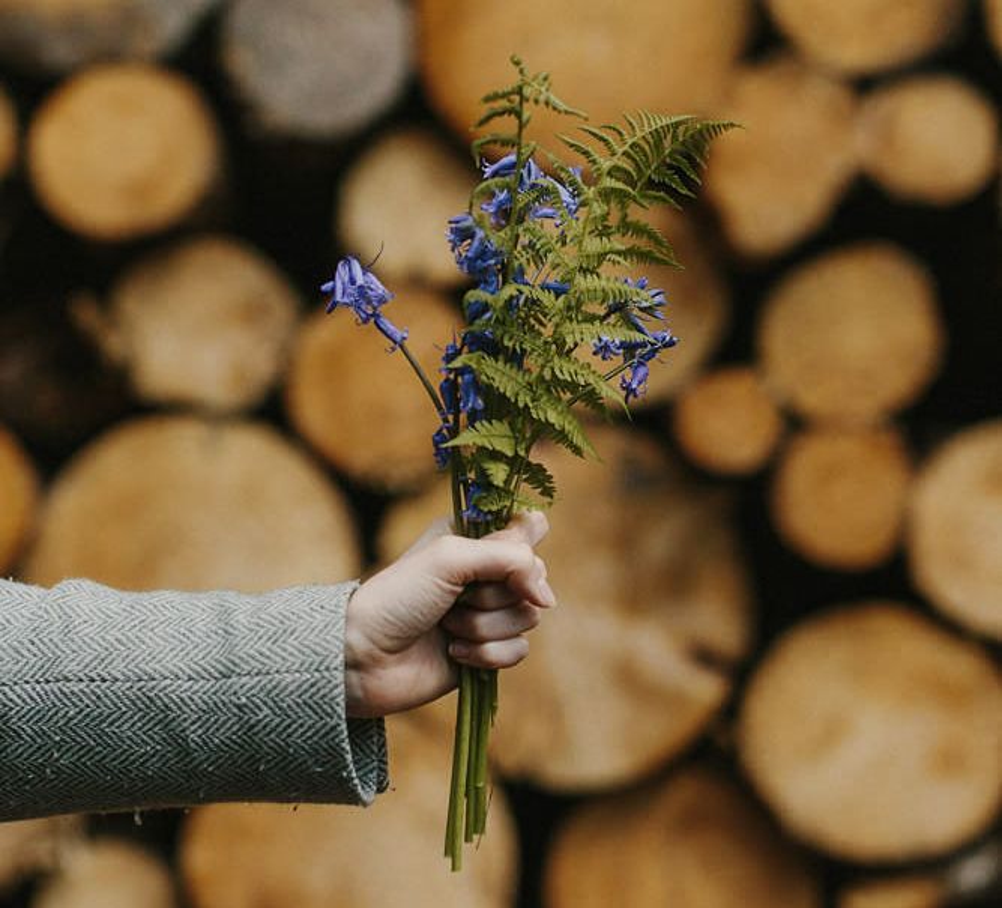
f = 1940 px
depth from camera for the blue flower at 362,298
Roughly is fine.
85 centimetres.
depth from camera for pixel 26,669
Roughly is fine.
89 centimetres.
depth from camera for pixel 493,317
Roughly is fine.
83 centimetres.
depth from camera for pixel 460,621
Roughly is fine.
90 centimetres.
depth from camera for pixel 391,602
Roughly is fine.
89 centimetres.
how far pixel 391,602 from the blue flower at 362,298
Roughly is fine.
Close to 14 centimetres.
